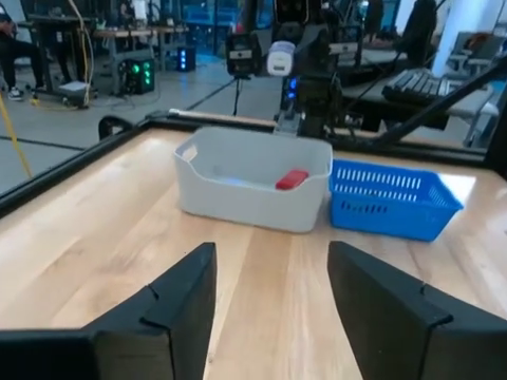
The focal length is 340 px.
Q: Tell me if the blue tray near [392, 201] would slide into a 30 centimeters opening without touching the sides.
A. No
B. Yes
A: B. Yes
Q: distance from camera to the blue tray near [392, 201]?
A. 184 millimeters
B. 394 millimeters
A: B. 394 millimeters
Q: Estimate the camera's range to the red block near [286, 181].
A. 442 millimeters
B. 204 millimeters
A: A. 442 millimeters
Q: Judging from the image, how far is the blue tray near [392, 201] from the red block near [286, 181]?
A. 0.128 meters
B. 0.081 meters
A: A. 0.128 meters
